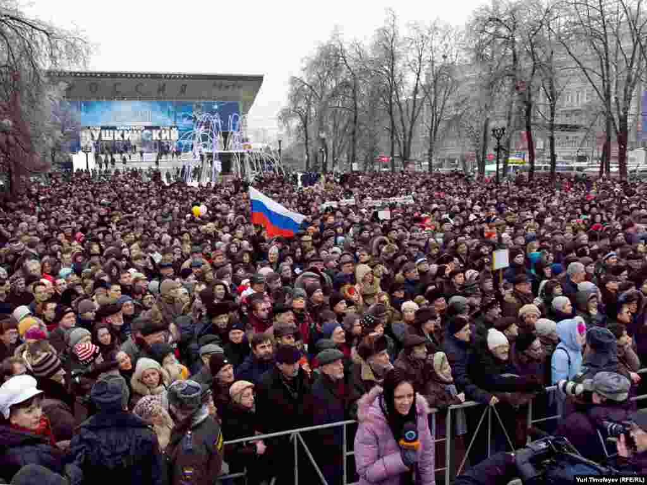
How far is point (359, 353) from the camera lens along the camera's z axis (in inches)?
202

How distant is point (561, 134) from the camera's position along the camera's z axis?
2763 inches

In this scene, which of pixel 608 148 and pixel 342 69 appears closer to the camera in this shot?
pixel 608 148

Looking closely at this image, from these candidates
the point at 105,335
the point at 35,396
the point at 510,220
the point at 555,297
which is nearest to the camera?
the point at 35,396

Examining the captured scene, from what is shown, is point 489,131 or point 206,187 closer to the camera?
point 206,187

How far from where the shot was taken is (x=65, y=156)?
62.8 metres

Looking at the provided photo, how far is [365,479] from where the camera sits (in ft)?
12.6

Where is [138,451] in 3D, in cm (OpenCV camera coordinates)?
(-100, 113, 334)

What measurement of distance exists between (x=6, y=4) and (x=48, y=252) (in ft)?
43.2

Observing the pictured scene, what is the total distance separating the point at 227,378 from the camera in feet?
15.0

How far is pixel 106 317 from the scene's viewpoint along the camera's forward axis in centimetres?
622

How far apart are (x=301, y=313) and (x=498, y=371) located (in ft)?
8.18

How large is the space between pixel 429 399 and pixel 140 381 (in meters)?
2.13

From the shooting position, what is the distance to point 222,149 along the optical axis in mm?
53688

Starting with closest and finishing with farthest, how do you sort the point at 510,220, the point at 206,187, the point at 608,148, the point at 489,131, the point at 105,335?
1. the point at 105,335
2. the point at 510,220
3. the point at 206,187
4. the point at 608,148
5. the point at 489,131

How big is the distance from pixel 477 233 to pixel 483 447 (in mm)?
8860

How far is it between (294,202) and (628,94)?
60.9 ft

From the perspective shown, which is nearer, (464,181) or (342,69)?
(464,181)

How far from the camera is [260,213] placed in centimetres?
1320

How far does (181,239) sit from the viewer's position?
42.2 ft

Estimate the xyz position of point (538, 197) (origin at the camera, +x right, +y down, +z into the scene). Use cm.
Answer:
(708, -147, 2036)

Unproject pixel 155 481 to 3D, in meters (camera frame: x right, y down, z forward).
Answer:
(-0.93, 1.32, 3.40)

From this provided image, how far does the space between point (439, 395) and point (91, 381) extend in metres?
2.67
